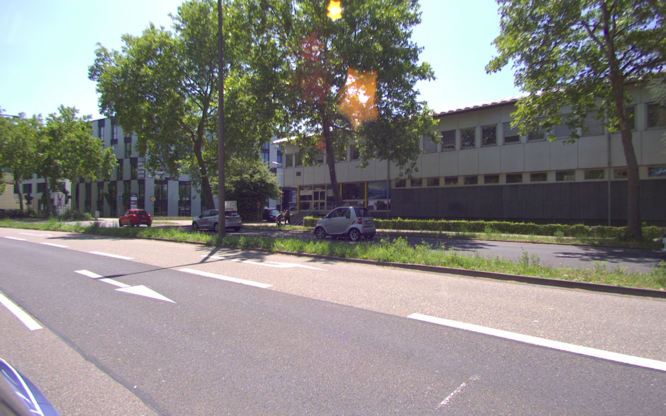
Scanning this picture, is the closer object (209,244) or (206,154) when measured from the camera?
(209,244)

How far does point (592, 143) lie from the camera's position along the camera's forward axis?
22.8 metres

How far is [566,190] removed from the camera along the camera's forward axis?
24.1 meters

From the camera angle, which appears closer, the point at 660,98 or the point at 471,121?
the point at 660,98

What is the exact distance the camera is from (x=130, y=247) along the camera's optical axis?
14.7 metres

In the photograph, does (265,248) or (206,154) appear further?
(206,154)

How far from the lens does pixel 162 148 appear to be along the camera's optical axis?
33.5 metres

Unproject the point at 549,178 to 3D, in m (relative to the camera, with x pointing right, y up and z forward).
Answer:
(14.11, 1.89, 24.75)

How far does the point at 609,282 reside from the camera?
22.5 ft

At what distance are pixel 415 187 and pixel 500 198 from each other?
673 cm

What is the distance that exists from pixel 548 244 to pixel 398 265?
876 centimetres

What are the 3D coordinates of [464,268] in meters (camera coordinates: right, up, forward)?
(2.95, -1.33, 8.52)

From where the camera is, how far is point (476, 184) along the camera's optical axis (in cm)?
3081

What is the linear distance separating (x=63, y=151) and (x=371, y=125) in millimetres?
54240

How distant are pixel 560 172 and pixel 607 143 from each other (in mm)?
3667

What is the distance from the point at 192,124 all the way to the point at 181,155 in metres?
4.19

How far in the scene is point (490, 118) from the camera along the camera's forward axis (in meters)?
26.7

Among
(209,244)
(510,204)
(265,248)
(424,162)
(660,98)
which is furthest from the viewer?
(424,162)

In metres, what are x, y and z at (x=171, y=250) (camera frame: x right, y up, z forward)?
(-5.86, -1.52, 13.45)

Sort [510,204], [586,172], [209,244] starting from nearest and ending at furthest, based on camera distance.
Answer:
1. [209,244]
2. [586,172]
3. [510,204]

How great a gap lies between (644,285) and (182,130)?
32.2 meters

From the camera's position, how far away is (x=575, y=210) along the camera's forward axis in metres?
23.8

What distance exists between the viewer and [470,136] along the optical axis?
102 feet
